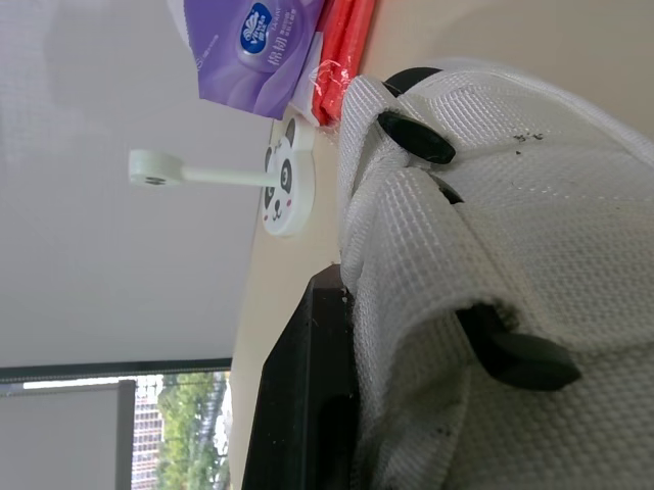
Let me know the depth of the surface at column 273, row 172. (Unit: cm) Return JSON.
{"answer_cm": 34.8}
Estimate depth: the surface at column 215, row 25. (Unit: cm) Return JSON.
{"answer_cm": 23.5}
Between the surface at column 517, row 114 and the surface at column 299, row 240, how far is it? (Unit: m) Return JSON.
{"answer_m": 0.263}
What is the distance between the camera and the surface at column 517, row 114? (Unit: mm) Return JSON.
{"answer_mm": 83}
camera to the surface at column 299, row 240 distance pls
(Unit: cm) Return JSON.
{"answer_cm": 33.7}
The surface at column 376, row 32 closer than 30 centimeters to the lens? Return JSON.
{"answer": true}
